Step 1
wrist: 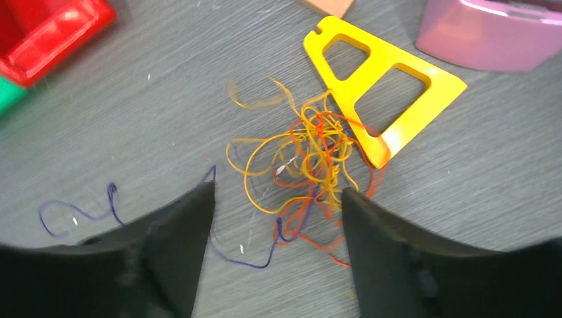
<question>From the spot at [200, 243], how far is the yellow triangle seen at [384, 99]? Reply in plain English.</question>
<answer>Just about 7.8 inches.</answer>
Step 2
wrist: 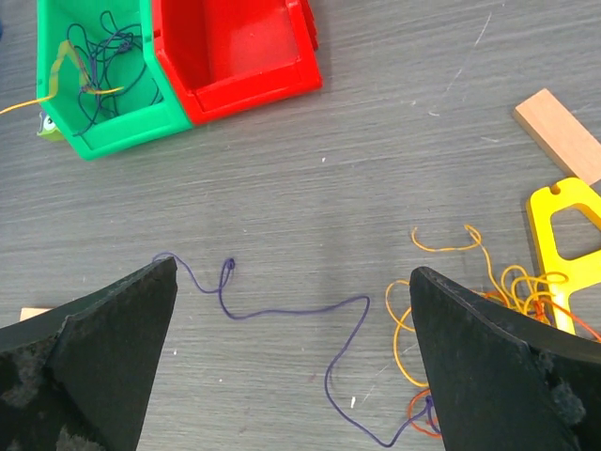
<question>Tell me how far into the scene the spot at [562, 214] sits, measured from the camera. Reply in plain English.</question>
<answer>Around 11.3 inches.</answer>
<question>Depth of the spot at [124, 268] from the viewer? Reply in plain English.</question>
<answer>About 15.2 inches from the camera.</answer>
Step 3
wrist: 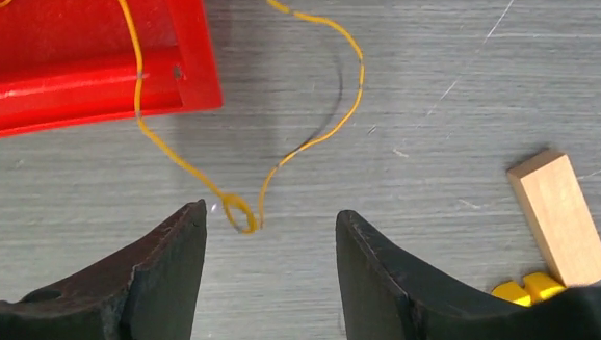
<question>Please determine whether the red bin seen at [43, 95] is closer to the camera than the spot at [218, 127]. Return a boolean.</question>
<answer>true</answer>
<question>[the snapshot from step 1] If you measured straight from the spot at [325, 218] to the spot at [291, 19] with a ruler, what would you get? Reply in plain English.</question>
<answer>Best guess: 7.3 inches.</answer>
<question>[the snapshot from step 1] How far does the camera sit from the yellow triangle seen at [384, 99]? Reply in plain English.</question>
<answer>9.8 inches or so.</answer>
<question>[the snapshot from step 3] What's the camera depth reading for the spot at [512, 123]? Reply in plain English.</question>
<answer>Roughly 9.0 inches from the viewpoint.</answer>
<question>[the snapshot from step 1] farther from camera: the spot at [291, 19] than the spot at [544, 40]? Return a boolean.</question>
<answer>true</answer>
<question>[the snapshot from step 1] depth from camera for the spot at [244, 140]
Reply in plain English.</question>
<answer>10.7 inches.</answer>
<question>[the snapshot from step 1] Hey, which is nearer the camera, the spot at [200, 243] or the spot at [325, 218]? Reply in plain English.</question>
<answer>The spot at [200, 243] sits closer.</answer>
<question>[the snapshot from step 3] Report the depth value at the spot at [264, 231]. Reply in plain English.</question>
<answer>Its depth is about 9.0 inches.</answer>
